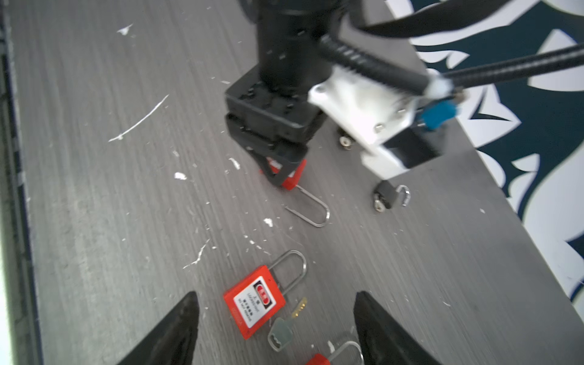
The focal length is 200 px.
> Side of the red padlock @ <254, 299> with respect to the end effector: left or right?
left
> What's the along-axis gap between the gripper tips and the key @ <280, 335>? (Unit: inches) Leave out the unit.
2.1
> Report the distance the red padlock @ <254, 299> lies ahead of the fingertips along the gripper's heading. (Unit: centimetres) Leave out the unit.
5.9
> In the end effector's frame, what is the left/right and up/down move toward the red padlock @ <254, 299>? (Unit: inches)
left by 0.8, down by 3.2
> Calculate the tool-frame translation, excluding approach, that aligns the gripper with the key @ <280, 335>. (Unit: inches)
right by 0.2, down by 4.9
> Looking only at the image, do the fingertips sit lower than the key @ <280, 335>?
no
